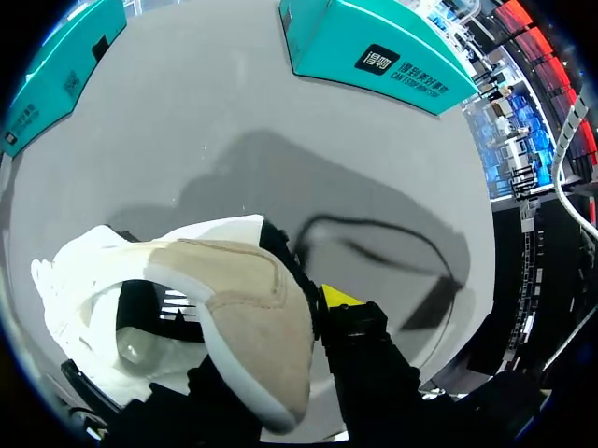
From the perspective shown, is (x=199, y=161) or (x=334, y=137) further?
(x=334, y=137)

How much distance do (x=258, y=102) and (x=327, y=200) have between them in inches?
6.00

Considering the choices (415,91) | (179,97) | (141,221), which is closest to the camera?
(141,221)

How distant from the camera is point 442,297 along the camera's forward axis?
0.916ft

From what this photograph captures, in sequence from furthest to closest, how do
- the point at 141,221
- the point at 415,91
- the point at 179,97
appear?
1. the point at 415,91
2. the point at 179,97
3. the point at 141,221

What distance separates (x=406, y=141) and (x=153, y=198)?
378 millimetres

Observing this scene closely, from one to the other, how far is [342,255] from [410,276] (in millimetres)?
128

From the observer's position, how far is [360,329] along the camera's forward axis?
0.079 metres

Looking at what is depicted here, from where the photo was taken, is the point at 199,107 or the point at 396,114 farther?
the point at 396,114

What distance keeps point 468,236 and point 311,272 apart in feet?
1.265

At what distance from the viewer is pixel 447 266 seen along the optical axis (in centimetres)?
29.1

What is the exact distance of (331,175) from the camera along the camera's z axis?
23.5 centimetres

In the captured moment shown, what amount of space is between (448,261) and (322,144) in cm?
31.4

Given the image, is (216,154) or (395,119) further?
(395,119)

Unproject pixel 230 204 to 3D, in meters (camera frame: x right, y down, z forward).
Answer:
(-0.075, -0.010, 0.193)

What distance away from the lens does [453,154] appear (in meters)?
0.355

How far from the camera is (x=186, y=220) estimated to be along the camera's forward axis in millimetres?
176

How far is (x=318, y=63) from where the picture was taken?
0.221 metres

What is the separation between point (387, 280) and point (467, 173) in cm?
38.8

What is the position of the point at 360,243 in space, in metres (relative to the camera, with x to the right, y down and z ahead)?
(0.069, 0.035, 0.235)

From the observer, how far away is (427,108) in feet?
1.085

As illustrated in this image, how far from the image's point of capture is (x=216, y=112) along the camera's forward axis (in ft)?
0.656

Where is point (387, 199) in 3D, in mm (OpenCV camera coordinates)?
(116, -21, 258)
